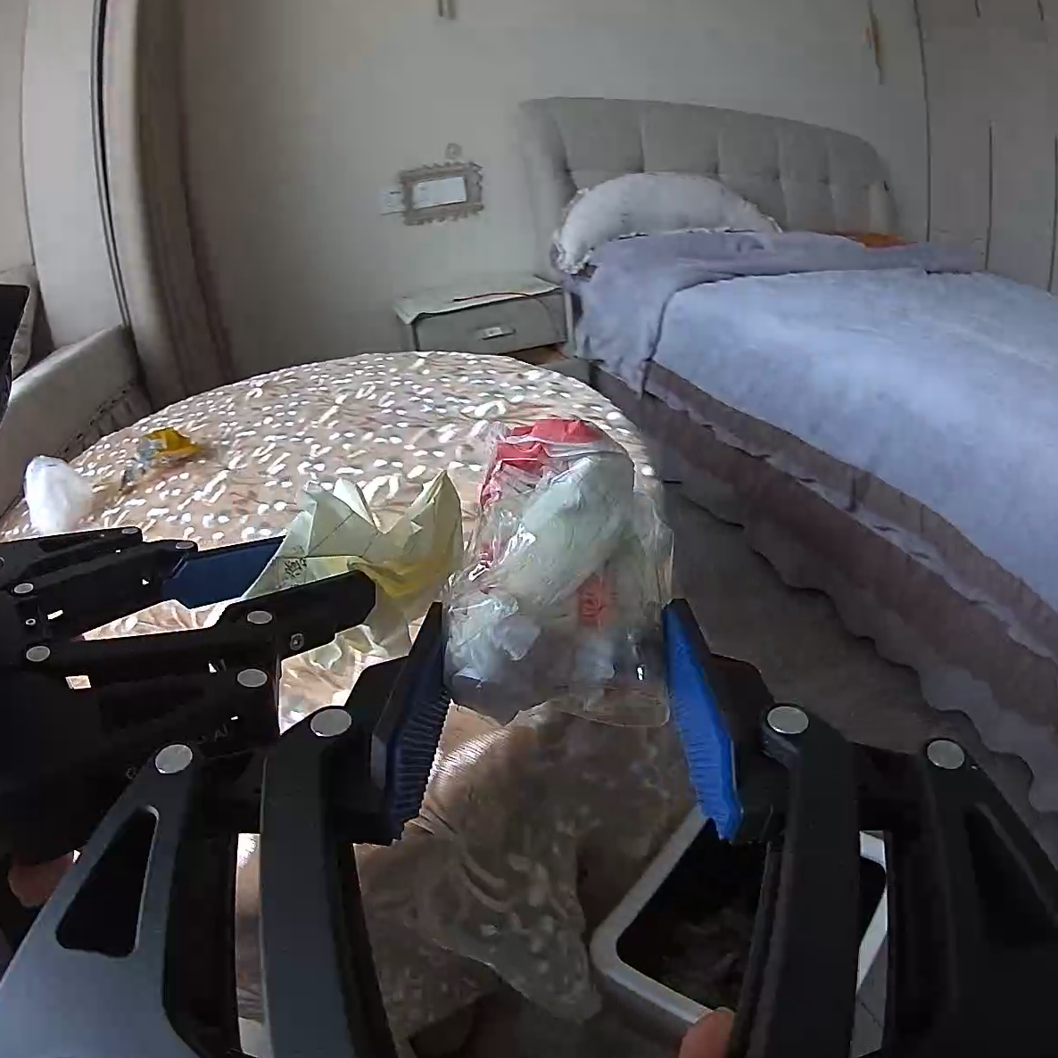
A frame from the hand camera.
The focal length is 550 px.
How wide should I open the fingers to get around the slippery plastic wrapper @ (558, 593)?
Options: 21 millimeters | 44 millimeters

44 millimeters

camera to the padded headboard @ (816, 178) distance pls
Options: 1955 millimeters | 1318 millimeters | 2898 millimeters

1955 millimeters

